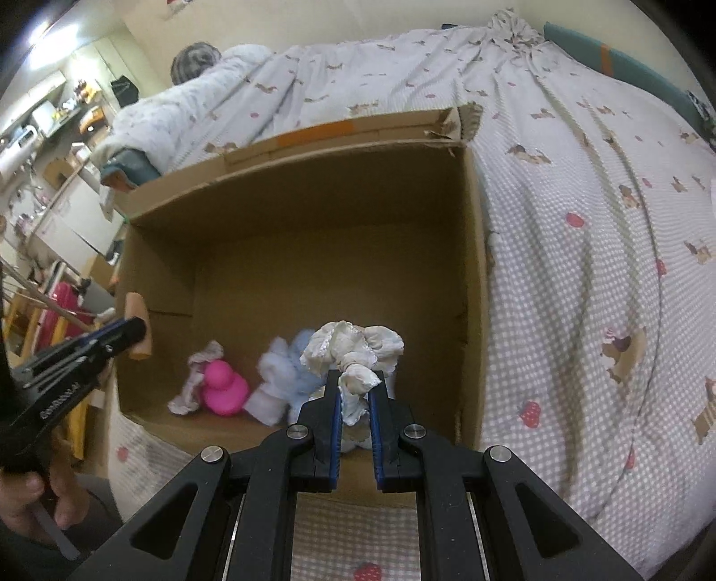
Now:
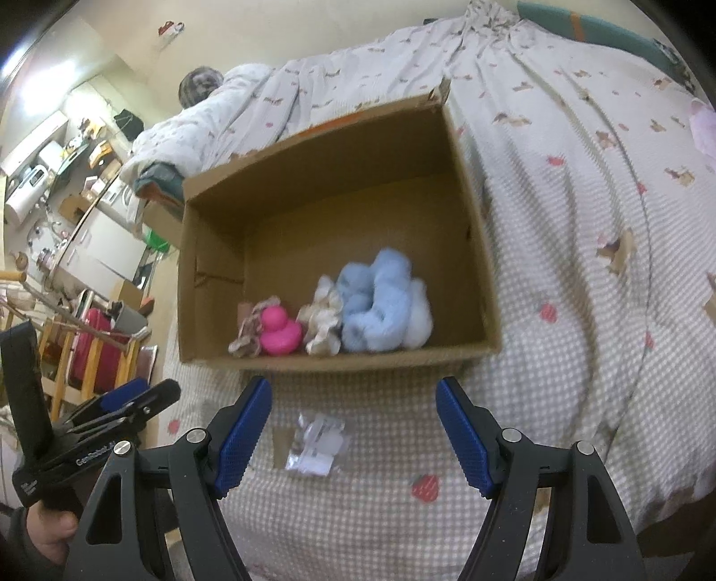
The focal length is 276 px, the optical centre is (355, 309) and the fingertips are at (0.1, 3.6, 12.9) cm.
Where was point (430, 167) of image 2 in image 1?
[430, 214]
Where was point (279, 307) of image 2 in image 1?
[224, 362]
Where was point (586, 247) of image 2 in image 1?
[593, 345]
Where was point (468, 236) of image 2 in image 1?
[461, 317]
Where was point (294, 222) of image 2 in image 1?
[254, 254]
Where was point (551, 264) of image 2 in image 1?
[547, 354]
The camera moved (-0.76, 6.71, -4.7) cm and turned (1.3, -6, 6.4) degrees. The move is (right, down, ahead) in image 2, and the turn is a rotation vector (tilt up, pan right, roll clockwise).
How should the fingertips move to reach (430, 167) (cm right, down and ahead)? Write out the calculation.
Match in image 1: (430, 214)
Lens distortion: too large to triangulate
Estimated depth ≈ 24.4 cm
Right of the camera ≈ 7.5 cm
Down from the camera ≈ -14.4 cm
Offset = (right, down, depth) - fingertips = (7.5, -14.4, 24.4) - (0.1, 3.6, 12.9) = (7.4, -18.0, 11.5) cm
Between the fingers? no
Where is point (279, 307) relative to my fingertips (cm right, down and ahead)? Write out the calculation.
Match in image 1: (224, 362)
Lens distortion: too large to triangulate
Estimated depth ≈ 28.2 cm
Right of the camera ≈ -8.0 cm
Down from the camera ≈ -0.3 cm
Offset = (right, down, depth) - fingertips = (-8.0, -0.3, 28.2) - (0.1, 3.6, 12.9) = (-8.1, -3.9, 15.3) cm
Between the fingers? no
